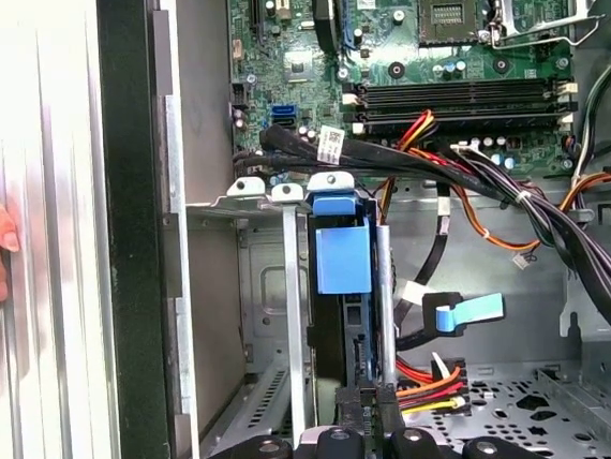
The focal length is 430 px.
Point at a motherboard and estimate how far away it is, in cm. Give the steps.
Pixel: (429, 41)
Edges: (231, 76), (571, 76)
Apparent span = 571 - 231 = 340 px
Physical span ~ 24.3 cm
Depth = focal length * physical span / apparent span = 430 * 24.3 / 340 = 30.7 cm
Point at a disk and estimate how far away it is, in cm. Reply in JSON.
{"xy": [343, 255], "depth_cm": 16.8}
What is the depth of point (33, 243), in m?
0.333
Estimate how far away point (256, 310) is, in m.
0.322
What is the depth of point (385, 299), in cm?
17.9
